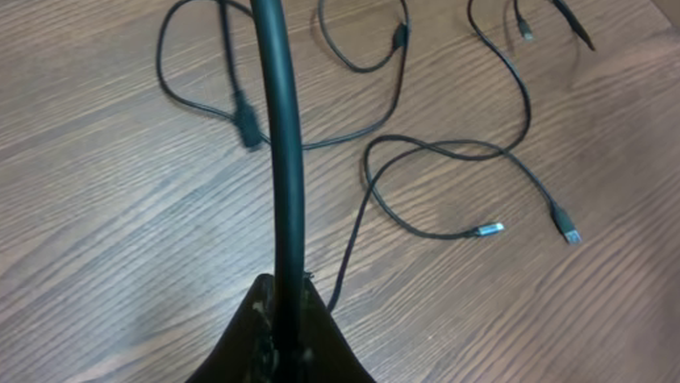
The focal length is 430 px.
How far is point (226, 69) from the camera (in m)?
0.473
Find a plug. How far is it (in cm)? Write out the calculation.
Position in the image: (560, 219)
Opposite edges: (552, 204), (576, 244)
Apparent size = sqrt((576 - 552)^2 + (244 - 204)^2) = 47 px
Real size ≈ 5.2 cm
Depth = focal length * real size / apparent size = 430 * 5.2 / 47 = 47.6 cm
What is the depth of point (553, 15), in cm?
61.1
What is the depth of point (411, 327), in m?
0.420
